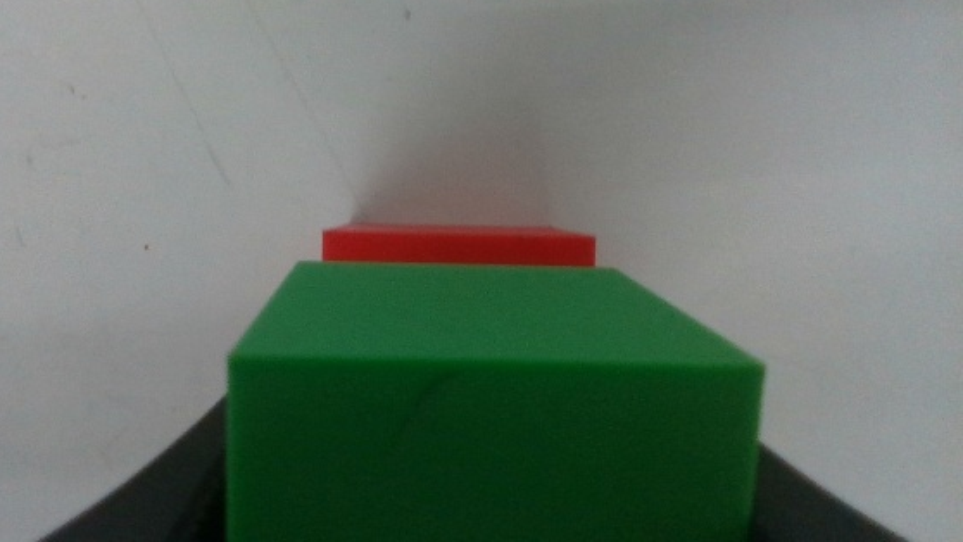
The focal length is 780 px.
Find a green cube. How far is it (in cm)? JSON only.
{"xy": [477, 403], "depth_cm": 7.4}
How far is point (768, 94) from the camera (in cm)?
18.6
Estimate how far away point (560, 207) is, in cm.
18.6
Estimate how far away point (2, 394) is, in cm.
18.6
